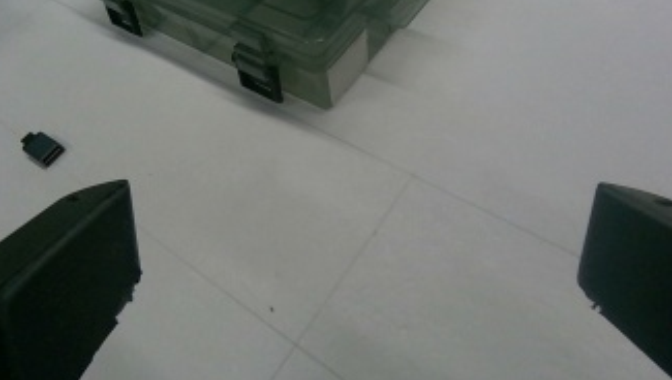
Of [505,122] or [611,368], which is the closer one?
[611,368]

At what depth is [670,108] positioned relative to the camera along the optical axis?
0.220 m

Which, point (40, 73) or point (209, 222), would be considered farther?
point (40, 73)

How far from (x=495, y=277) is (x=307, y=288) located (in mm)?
78

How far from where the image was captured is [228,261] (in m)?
0.203

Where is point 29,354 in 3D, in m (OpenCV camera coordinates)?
(-0.041, 0.022, 0.059)

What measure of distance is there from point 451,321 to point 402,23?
139 millimetres

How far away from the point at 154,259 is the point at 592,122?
0.717ft

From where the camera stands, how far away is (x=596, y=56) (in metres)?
0.241

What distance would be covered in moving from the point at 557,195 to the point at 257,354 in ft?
0.480

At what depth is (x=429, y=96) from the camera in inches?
9.37

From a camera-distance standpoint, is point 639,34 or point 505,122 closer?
point 505,122

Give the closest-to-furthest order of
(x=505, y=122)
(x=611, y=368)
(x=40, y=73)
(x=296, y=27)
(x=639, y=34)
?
(x=611, y=368)
(x=296, y=27)
(x=505, y=122)
(x=639, y=34)
(x=40, y=73)

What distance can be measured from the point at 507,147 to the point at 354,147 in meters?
0.073

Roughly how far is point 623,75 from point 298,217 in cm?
18.0

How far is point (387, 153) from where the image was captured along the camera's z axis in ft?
0.733

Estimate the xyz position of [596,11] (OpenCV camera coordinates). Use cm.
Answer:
(14.8, -10.2, 25.7)

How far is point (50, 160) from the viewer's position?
0.239 metres

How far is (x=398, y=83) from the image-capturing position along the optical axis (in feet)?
0.801

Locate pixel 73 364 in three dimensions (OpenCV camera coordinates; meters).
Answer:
(-0.041, 0.027, 0.068)

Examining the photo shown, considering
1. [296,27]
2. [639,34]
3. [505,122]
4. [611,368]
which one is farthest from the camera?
[639,34]

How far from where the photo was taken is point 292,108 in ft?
0.796

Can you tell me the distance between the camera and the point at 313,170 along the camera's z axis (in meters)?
0.223
